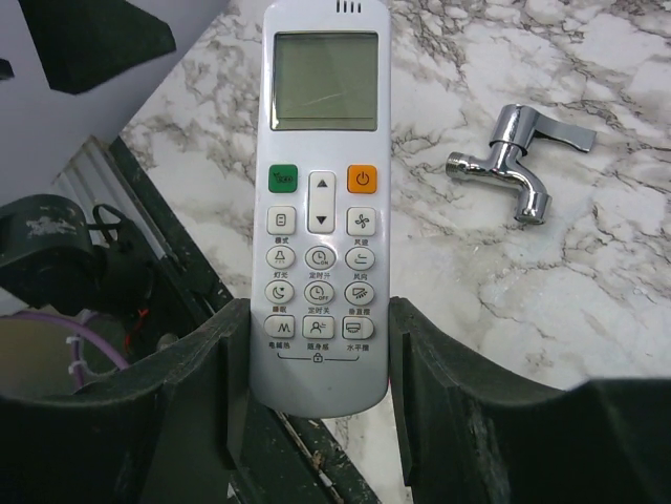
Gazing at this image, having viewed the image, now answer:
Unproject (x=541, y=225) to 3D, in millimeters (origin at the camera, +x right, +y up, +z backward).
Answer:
(142, 20, -287)

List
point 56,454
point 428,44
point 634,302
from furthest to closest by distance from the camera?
point 428,44 > point 634,302 > point 56,454

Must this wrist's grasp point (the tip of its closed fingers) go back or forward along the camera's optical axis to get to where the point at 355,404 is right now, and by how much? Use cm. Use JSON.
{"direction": "back", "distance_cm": 2.0}

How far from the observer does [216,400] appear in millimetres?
104

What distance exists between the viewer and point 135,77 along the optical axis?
57.4 centimetres

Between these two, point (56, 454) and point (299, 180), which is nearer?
point (56, 454)

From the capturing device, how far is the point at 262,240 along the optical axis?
134 mm

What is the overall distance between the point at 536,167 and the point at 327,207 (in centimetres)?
22.9

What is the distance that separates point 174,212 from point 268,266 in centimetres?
37.1

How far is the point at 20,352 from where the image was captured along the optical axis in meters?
0.507

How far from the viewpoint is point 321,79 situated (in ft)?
0.456

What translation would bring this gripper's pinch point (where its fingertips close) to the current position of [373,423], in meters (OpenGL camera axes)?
(0.032, -0.102, -0.146)

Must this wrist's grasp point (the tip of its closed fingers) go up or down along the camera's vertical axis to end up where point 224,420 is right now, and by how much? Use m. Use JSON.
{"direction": "down", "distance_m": 0.025}

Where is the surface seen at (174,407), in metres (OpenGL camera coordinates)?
(-0.031, -0.029, -0.078)

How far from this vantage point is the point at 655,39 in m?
0.292

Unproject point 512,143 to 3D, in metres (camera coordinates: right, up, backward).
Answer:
(0.122, 0.078, -0.288)

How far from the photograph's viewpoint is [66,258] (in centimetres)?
33.0

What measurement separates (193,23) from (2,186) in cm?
34.3

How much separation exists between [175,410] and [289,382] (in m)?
0.055

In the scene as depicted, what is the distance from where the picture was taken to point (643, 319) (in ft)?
0.802

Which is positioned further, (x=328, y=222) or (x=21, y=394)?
(x=21, y=394)

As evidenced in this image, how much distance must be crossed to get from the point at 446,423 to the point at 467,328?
0.222 m

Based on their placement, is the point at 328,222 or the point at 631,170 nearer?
the point at 328,222

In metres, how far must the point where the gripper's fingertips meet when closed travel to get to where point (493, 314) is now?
0.176

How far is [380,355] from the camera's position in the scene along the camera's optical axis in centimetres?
13.1

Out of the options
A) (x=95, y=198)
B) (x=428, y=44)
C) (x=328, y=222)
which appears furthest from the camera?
(x=95, y=198)

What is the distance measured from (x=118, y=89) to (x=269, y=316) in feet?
1.912
